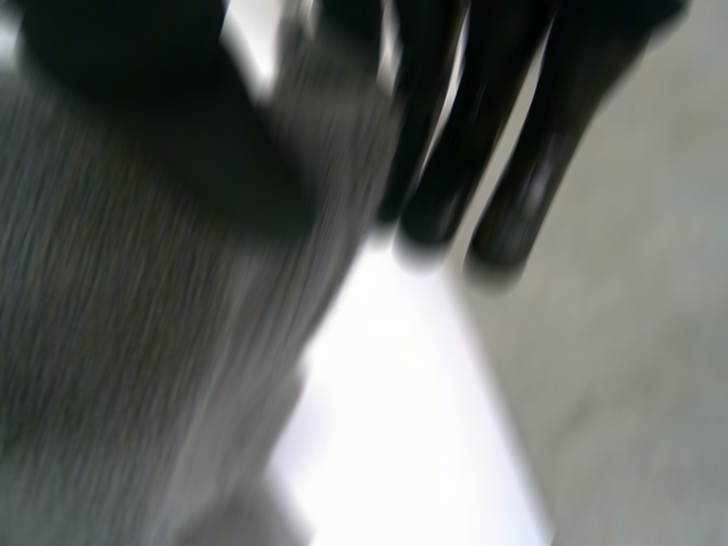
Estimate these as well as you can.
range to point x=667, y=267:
58.6 centimeters
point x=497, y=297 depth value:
72.5 centimeters
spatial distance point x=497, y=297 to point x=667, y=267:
23.4 centimeters
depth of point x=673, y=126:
62.9 centimeters
